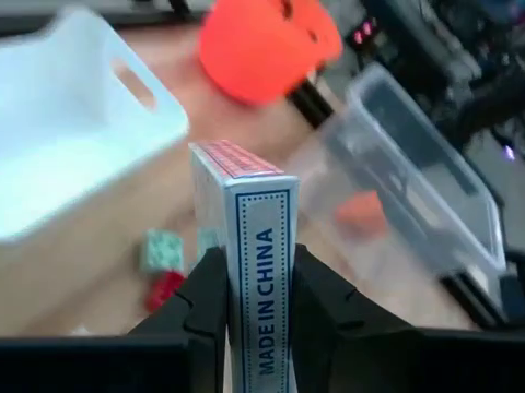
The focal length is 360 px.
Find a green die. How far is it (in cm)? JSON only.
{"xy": [162, 257], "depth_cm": 29.2}
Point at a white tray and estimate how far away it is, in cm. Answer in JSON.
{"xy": [9, 124], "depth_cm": 29.0}
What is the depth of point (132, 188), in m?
0.334
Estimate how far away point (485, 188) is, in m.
0.482
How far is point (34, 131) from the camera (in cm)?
30.1
